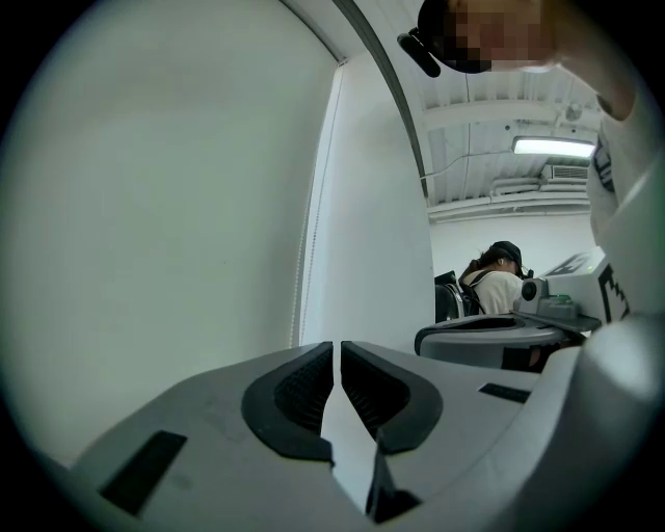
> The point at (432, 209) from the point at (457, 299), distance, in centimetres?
~190.0 cm
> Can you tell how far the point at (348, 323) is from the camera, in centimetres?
~23.4 cm
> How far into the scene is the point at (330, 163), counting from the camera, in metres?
~0.317 m
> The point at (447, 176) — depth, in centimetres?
~164.4 cm
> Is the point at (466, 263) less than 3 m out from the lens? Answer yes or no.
yes
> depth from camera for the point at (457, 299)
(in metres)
~0.490 m
